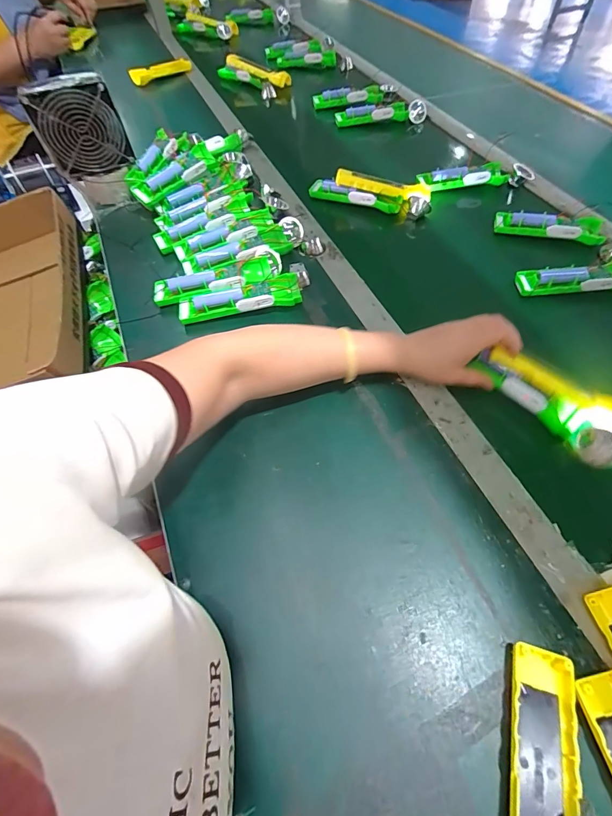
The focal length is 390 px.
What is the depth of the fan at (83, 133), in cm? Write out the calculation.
Edges: (62, 74), (96, 176)
True span ≈ 17.3 cm
Span in pixels = √((96 − 62)² + (176 − 74)²) = 108 px
Depth = focal length × true span / span in pixels = 390 × 17.3 / 108 = 62.5 cm
